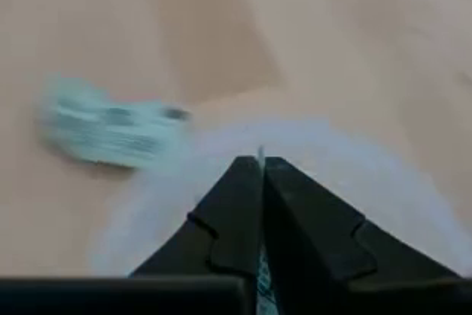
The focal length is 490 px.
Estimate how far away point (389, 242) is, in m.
0.066
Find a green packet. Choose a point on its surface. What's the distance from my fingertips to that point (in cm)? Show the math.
Where the fingertips would meet: at (258, 176), depth ≈ 10.9 cm
Green packet: at (110, 133), depth ≈ 17.9 cm
Ahead = object depth − fingertip depth = 17.9 − 10.9 = 7.0 cm
Right of the fingertips ≈ -4.7 cm
Down from the fingertips ≈ -0.4 cm
Straight-line distance = √(ahead² + right² + down²) = √(7.0² + (-4.7)² + (-0.4)²) = 8.4 cm
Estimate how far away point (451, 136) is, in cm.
21.9
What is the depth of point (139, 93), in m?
0.193
